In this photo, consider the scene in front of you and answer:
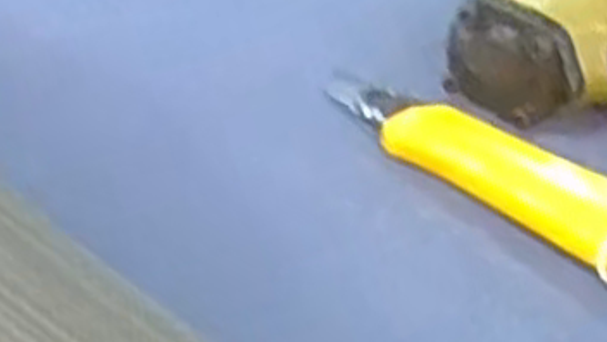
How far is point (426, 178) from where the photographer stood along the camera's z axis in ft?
1.389

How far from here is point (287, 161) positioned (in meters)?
0.434

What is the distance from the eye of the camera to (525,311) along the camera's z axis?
0.380 m

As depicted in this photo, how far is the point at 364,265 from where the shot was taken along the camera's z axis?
0.392 metres

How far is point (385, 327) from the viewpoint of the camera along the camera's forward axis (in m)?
0.373

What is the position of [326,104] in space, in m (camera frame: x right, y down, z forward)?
(0.009, -0.026, 0.458)

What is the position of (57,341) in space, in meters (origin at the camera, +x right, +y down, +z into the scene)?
(-0.056, 0.038, 0.273)

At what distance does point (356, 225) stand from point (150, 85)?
0.116m

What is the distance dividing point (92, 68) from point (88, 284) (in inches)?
8.04

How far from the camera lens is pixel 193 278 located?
1.274ft

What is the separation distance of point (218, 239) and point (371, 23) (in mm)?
147

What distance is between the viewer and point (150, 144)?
0.445 m

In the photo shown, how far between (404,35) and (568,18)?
0.078 meters

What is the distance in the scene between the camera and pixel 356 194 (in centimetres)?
41.8

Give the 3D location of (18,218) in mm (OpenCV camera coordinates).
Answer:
(-74, 12, 308)

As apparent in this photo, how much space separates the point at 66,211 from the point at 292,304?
0.291 ft

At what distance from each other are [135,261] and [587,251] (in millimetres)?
148

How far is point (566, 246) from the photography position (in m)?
0.395
